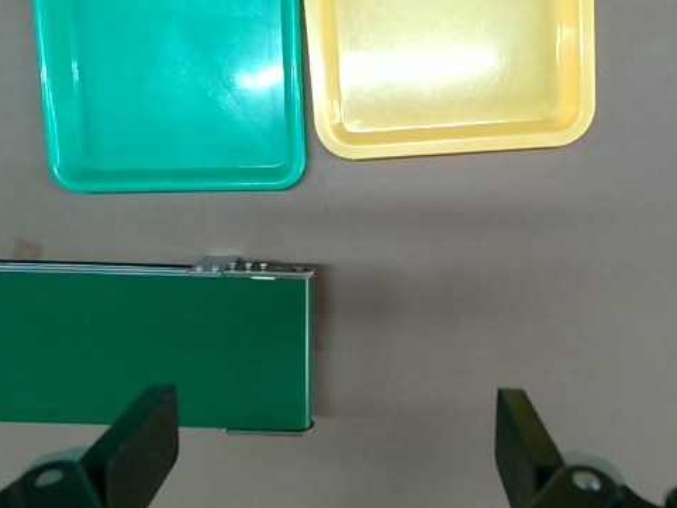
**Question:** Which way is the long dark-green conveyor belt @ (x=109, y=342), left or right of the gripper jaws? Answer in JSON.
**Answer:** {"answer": "left"}

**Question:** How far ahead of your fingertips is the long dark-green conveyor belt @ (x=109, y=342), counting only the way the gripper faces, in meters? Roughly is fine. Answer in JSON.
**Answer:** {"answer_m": 0.33}

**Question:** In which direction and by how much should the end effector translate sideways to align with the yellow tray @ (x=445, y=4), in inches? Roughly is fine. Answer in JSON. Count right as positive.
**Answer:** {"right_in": 3}

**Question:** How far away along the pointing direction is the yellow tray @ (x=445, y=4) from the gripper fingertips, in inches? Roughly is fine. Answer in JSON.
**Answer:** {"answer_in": 15}

